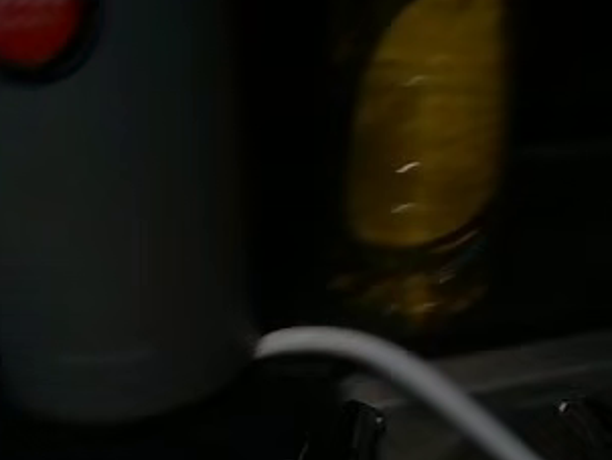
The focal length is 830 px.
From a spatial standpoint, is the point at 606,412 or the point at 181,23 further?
the point at 181,23

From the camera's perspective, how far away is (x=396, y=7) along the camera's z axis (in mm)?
360

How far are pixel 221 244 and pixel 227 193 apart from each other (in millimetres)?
19

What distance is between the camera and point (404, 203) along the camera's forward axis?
0.388 metres

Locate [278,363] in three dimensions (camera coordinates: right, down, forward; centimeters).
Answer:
(-1.2, 5.8, 35.7)

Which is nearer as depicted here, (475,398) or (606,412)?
(606,412)

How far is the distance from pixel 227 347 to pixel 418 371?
0.282ft

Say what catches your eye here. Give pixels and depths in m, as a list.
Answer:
- yellow bottle (422, 108): 0.374 m

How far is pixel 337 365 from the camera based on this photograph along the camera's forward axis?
0.357 meters

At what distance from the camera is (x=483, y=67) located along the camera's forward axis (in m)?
0.368

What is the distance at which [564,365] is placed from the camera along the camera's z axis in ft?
1.279

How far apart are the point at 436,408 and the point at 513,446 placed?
4.0 centimetres

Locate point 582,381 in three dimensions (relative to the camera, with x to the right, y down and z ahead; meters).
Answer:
(0.137, 0.075, 0.389)

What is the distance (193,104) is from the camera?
0.284 m

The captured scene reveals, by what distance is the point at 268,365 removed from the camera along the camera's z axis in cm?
35.5

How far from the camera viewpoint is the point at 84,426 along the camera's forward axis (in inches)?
12.33

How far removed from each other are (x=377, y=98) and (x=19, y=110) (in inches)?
6.52

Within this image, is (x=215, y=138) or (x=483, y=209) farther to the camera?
(x=483, y=209)
